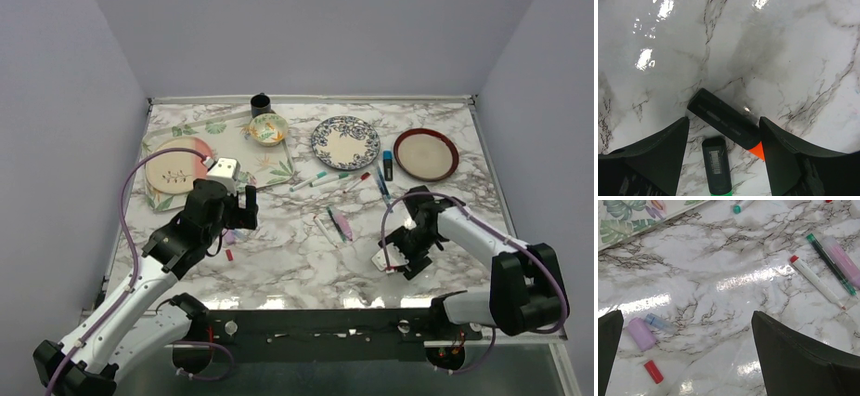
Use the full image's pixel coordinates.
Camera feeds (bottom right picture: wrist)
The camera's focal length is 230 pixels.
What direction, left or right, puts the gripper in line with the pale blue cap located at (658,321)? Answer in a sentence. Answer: To bring the tool in line with the pale blue cap located at (658,321), nudge it left.
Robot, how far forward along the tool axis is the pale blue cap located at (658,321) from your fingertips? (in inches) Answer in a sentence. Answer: The approach depth from the fingertips to the pale blue cap located at (658,321) is about 3.3 in.
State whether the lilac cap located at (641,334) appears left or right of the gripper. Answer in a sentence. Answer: With respect to the fingers, the lilac cap located at (641,334) is located on the left.
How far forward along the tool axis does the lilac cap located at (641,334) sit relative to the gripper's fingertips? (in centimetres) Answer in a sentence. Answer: The remaining forward travel before the fingers are even with the lilac cap located at (641,334) is 6.4 cm.
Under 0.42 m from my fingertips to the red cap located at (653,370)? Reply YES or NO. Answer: YES
